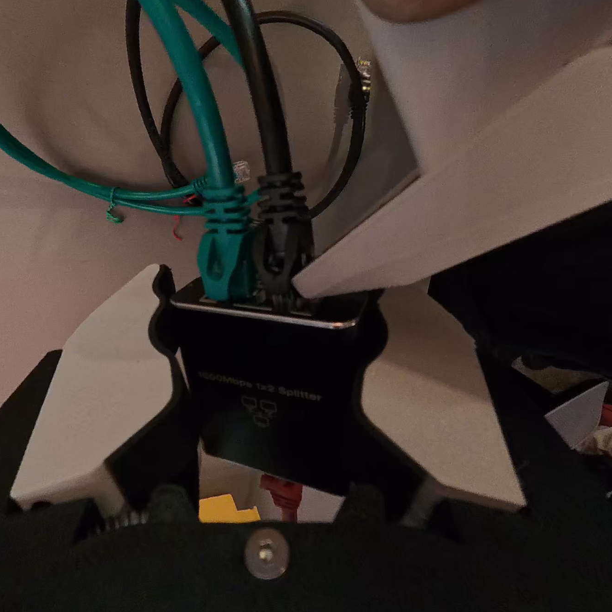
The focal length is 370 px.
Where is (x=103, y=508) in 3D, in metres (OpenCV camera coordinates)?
(-0.034, 0.034, 0.059)

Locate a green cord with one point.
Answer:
(225, 260)

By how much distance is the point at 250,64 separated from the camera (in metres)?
0.077

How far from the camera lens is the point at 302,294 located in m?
0.087

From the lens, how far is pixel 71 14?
19.6 centimetres

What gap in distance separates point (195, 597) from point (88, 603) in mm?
13

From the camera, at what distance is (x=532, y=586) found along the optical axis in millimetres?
54

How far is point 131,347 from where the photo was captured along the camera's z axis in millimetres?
84

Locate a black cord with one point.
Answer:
[280, 251]

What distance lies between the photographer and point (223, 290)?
0.091m

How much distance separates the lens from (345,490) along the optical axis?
10.9cm

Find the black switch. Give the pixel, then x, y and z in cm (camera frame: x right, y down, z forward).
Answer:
(272,390), at (-1.0, 2.2, 9.9)

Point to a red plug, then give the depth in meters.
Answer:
(282, 500), 0.131 meters

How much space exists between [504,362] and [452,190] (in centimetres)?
49.3

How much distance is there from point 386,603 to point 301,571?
1.0 centimetres

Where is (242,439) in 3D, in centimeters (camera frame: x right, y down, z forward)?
(-2.1, 4.1, 11.3)

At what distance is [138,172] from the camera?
24.1 centimetres

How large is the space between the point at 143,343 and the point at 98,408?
0.020m
